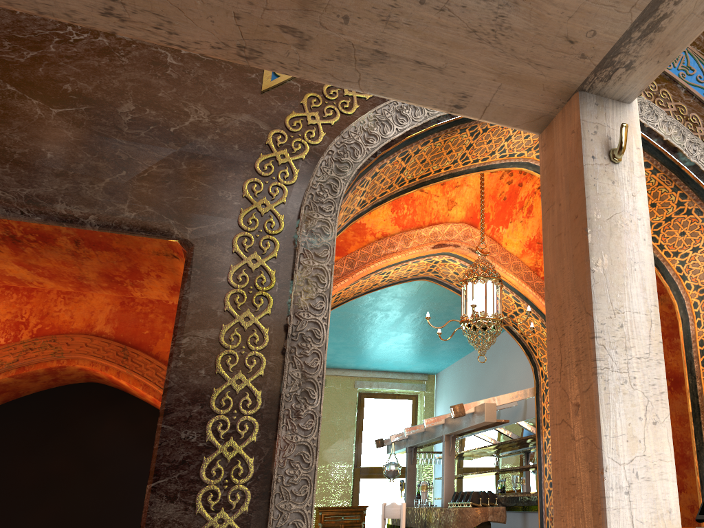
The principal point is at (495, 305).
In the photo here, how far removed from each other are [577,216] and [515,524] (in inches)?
367

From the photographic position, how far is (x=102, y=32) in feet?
11.0

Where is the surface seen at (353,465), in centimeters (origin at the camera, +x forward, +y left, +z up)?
(1381, 322, -377)

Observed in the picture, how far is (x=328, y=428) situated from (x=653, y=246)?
10194 mm

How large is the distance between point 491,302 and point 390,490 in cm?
923

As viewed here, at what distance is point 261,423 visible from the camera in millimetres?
3077

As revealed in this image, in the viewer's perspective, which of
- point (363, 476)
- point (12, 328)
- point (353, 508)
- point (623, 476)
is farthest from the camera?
point (363, 476)

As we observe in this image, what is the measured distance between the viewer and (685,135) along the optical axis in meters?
4.92

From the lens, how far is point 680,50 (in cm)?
157

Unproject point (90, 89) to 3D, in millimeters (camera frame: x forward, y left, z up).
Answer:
(3232, 2244, 1197)

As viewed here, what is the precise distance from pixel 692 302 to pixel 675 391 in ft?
9.40

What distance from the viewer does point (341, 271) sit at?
22.4 ft

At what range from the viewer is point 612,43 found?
1539 mm

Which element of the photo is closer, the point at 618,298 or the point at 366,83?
the point at 618,298

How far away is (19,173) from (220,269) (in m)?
1.06

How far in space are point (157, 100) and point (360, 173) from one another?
120cm

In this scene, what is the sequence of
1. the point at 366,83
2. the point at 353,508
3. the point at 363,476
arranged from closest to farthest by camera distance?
1. the point at 366,83
2. the point at 353,508
3. the point at 363,476

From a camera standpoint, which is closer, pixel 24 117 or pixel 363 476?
pixel 24 117

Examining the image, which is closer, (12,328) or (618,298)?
(618,298)

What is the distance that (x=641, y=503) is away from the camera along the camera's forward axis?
139 centimetres

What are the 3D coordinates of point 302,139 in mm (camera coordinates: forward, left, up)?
(3635, 1199, 1035)

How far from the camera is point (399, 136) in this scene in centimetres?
392

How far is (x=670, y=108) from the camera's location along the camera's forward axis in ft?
16.7
